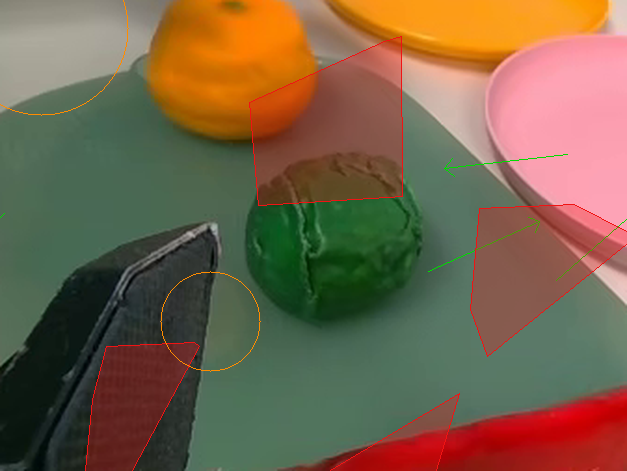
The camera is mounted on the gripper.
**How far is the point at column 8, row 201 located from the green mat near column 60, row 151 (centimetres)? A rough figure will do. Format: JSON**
{"estimate_cm": 4}

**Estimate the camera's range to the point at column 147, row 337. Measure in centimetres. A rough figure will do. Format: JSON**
{"estimate_cm": 8}

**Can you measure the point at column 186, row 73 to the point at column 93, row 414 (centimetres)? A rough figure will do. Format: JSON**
{"estimate_cm": 25}

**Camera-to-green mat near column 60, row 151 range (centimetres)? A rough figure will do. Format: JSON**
{"estimate_cm": 34}

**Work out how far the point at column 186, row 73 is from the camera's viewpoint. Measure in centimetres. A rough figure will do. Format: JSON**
{"estimate_cm": 31}

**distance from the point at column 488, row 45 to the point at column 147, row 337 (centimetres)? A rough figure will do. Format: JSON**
{"estimate_cm": 38}

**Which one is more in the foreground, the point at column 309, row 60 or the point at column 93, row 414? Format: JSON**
{"estimate": "point at column 93, row 414"}

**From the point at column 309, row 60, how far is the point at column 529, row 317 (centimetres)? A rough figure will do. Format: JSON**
{"estimate_cm": 15}

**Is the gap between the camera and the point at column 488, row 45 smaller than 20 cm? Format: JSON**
{"estimate": false}

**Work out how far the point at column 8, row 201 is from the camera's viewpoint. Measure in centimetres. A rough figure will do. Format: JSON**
{"estimate_cm": 31}

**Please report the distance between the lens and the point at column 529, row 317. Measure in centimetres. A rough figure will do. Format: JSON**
{"estimate_cm": 28}

